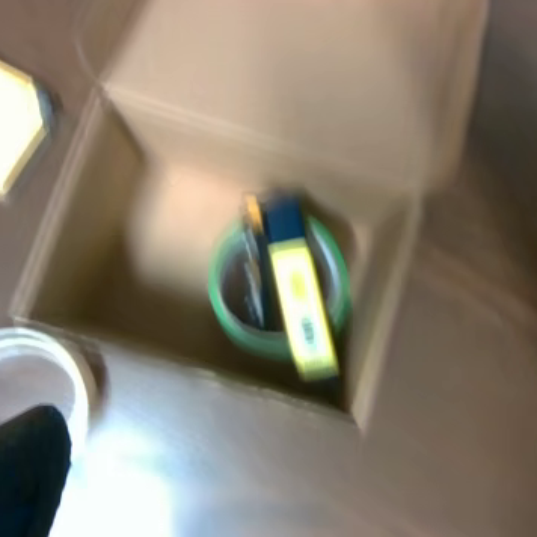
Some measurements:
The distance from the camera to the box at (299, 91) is 0.28 m.
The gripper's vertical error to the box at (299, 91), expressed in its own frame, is 0.04 m up.
